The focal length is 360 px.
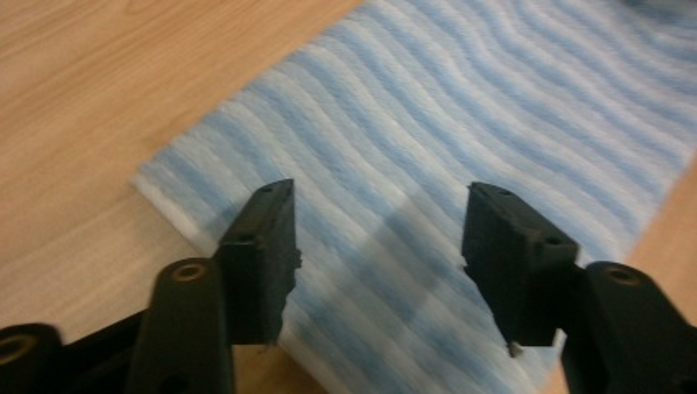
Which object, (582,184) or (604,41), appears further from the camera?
(604,41)

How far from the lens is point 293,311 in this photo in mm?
100

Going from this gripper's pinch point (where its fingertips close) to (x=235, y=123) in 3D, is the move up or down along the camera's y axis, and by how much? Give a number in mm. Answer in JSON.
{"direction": "up", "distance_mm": 33}

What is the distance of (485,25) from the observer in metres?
0.172

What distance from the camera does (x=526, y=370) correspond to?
10.2 centimetres

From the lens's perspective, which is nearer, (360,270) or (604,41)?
(360,270)

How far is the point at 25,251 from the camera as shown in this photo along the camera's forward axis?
11.9cm

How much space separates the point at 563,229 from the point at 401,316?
0.081 meters

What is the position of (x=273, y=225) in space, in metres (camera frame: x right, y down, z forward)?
(-0.017, 0.006, 0.079)

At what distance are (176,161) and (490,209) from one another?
0.094m

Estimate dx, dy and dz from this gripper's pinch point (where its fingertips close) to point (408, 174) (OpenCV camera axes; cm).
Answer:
(1.4, -1.6, 2.8)

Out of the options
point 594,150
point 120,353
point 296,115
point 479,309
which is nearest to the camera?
point 120,353

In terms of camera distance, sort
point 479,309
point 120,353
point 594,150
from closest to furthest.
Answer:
point 120,353 → point 479,309 → point 594,150

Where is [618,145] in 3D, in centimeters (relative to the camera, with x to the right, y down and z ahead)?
(12.3, -2.4, 16.1)

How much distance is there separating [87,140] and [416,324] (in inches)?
5.31

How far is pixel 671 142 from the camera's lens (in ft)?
0.541

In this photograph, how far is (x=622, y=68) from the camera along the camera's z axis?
0.176 meters

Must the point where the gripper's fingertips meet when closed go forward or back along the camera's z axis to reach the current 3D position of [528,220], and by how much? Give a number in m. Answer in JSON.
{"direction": "back", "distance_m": 0.034}

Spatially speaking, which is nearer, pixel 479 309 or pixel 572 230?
pixel 479 309

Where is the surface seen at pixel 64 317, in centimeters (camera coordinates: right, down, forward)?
(-9.2, 3.9, 11.5)

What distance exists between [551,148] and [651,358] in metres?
0.124

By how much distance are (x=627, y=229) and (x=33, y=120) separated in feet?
0.785

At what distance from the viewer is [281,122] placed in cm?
12.8

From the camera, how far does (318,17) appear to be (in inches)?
6.45

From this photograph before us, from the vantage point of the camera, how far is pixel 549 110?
0.535 ft

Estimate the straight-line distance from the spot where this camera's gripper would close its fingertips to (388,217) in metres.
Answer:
0.019

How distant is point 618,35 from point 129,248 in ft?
0.801
